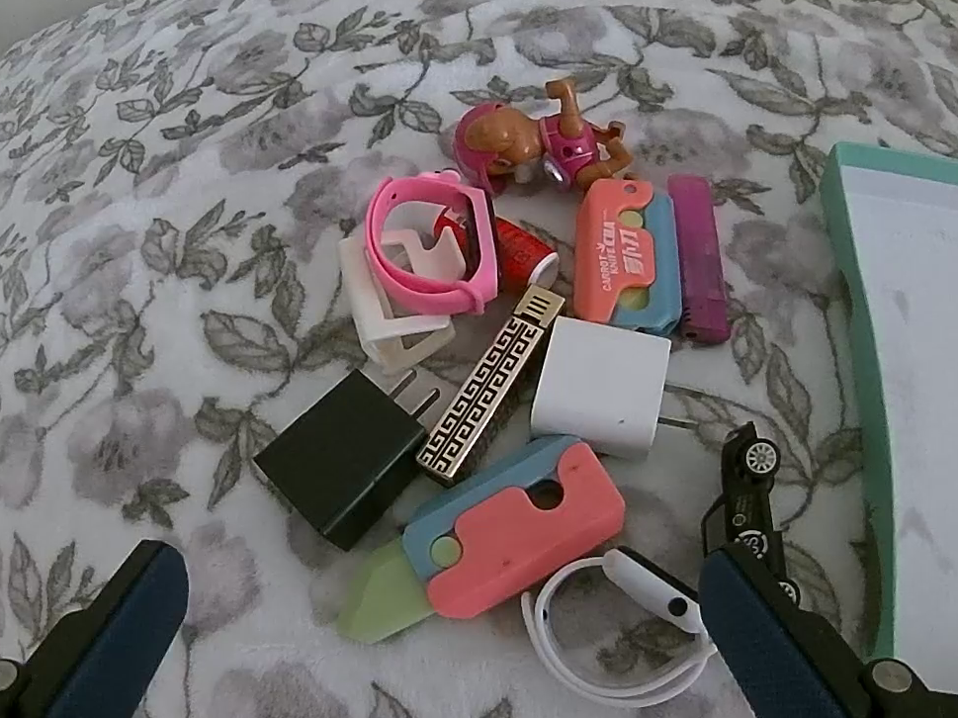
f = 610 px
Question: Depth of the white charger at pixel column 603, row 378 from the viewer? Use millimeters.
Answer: About 196 millimeters.

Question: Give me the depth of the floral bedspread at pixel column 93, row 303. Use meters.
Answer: 0.300 meters.

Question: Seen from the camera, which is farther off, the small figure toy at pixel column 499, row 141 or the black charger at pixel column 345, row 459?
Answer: The small figure toy is further.

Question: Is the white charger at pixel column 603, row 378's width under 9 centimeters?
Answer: Yes.

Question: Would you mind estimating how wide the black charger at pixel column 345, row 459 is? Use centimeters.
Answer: 4.3 centimeters, roughly.

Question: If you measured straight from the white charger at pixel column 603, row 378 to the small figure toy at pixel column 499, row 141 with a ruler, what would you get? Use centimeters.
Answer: Straight line: 11.2 centimeters.

